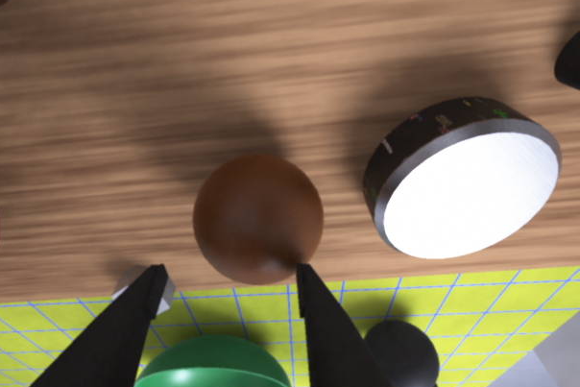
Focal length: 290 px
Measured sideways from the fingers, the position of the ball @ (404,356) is 12.8 cm right.
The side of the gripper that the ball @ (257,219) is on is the right.
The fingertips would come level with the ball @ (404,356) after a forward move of 1.6 cm.
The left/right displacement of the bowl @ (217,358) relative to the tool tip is 2.8 cm left.
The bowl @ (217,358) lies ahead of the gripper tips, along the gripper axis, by 2.1 cm.
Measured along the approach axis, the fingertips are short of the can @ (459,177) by 2.6 cm.
